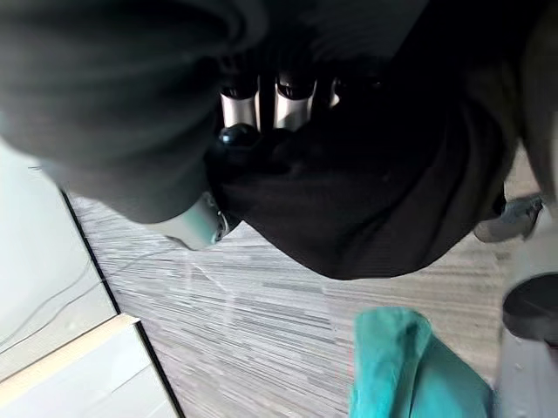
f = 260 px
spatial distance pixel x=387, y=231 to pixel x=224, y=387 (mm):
1589
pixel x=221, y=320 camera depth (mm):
1228
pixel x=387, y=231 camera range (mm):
89
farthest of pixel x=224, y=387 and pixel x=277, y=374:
pixel x=224, y=387
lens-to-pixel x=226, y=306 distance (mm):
1175
